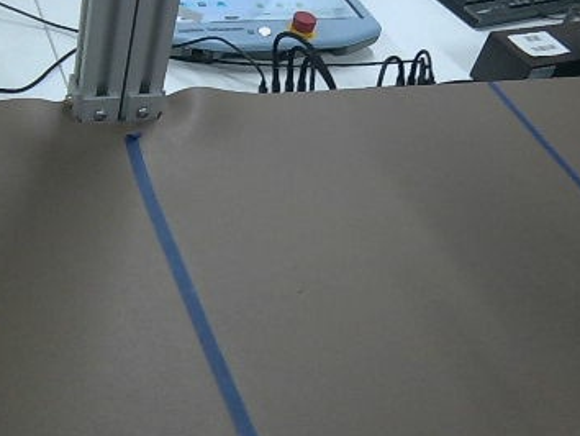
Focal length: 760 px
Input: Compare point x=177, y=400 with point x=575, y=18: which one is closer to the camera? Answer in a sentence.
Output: It's point x=177, y=400.
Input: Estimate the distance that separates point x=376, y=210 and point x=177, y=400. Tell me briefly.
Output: Estimated: 22.3 cm.
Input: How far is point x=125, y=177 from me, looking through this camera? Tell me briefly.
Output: Around 54.2 cm.
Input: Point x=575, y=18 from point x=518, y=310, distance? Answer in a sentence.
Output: My estimate is 62.5 cm.
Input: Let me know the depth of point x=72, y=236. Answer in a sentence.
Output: The depth is 49.4 cm.
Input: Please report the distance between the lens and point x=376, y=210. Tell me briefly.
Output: Depth: 58.1 cm.
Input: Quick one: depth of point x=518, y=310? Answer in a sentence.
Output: The depth is 54.4 cm.
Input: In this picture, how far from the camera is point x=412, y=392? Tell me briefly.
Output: Somewhere near 47.2 cm.
